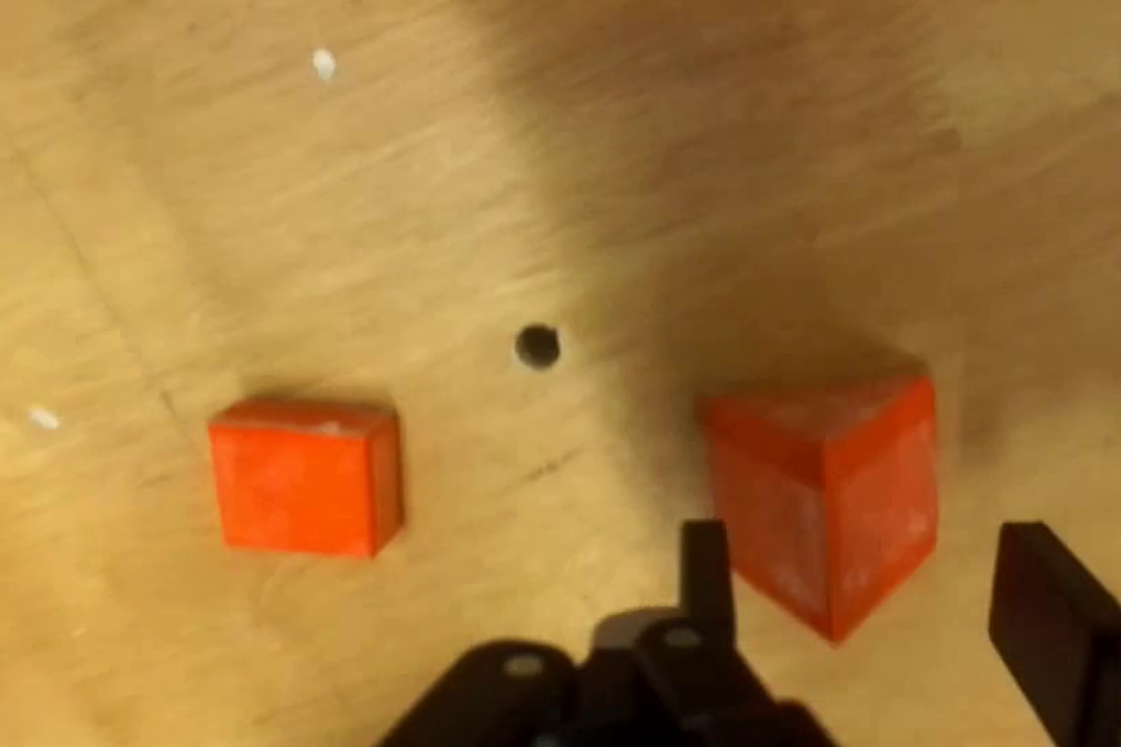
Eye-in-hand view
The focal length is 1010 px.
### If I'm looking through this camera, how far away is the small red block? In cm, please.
20.1 centimetres.

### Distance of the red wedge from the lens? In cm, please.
16.9 centimetres.

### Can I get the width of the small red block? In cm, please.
3.6 centimetres.

